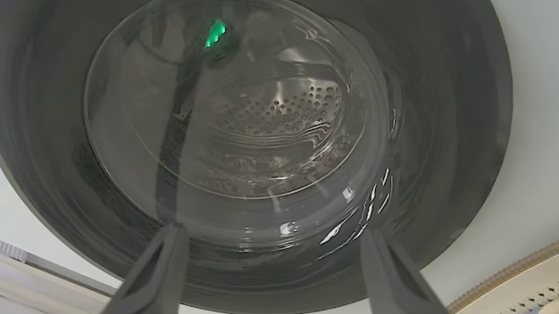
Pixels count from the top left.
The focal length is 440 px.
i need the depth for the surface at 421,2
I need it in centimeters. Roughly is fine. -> 30 cm
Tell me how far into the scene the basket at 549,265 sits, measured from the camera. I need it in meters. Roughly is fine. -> 0.43 m
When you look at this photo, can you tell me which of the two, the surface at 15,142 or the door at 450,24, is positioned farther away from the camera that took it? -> The surface at 15,142
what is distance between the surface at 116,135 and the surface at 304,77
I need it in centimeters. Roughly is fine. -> 20 cm
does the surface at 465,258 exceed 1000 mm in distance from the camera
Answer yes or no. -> No
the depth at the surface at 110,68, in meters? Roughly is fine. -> 0.39 m
